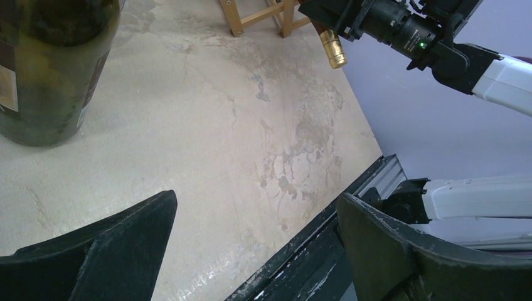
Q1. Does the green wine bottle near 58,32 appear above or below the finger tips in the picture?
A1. The green wine bottle near 58,32 appears above the finger tips in the picture.

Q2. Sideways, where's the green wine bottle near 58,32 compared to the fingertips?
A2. In the left-right direction, the green wine bottle near 58,32 is displaced from the claw by 4.3 in left.

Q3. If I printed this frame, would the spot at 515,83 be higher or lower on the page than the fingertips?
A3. The spot at 515,83 is higher in the frame.

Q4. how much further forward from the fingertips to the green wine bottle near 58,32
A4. Along the tool axis, the green wine bottle near 58,32 sits beyond the tool tip by 2.6 in.

